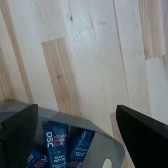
Which way and how far, on each of its three axes, should the hand travel to reach the grey container at <109, 144> in inches? -> right: 2.3, down: 4.2, forward: 3.2
